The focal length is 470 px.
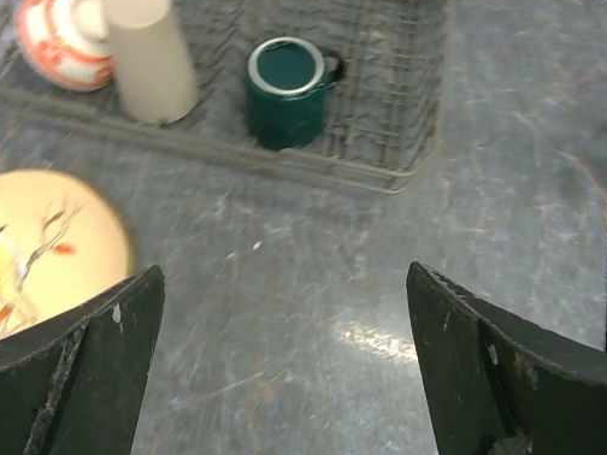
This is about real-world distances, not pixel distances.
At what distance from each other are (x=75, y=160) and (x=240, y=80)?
0.206 m

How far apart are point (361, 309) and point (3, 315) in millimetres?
326

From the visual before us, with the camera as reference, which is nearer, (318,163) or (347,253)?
(347,253)

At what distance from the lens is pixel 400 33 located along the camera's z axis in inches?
23.48

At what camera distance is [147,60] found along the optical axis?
1.423ft

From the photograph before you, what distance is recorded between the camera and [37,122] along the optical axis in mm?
511

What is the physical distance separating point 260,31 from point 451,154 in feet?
0.910

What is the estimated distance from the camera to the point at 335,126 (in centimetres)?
53.3

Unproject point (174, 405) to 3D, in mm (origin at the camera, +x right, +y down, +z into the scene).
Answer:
(-113, 155, 411)

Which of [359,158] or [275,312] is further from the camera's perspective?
[359,158]

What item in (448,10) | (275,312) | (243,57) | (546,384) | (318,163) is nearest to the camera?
(546,384)

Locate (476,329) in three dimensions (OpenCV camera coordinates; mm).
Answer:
(35, 20, 96)

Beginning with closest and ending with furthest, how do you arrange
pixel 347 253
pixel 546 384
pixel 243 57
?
pixel 546 384 → pixel 347 253 → pixel 243 57

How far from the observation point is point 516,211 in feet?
1.682

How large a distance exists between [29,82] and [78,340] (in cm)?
54.9

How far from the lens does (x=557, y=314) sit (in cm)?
47.1

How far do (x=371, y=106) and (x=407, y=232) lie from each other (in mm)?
160

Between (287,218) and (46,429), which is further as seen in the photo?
(287,218)

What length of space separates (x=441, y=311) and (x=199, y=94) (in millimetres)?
482

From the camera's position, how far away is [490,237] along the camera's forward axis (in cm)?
49.8

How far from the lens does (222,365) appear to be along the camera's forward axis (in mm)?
427

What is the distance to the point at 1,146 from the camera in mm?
496

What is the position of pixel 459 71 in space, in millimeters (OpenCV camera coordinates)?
(193, -193, 583)
